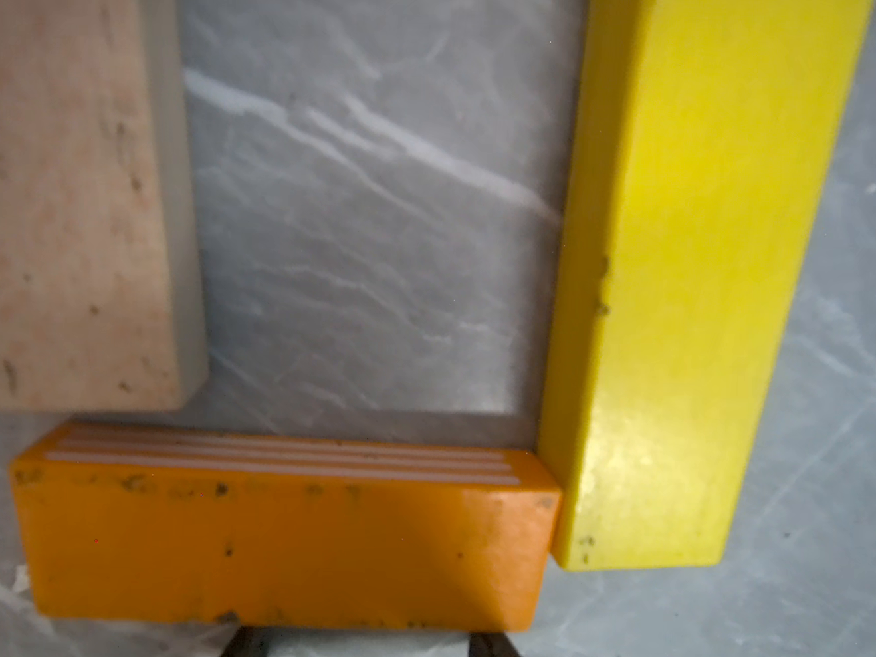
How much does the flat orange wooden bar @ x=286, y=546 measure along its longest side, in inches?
~3.4 inches
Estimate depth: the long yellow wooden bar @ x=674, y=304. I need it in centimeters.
~6.6 centimeters
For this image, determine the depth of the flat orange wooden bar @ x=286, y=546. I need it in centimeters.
~7.2 centimeters
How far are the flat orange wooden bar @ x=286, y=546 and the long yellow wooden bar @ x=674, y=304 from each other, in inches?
~2.7 inches
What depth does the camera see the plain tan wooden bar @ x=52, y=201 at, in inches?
~2.2 inches
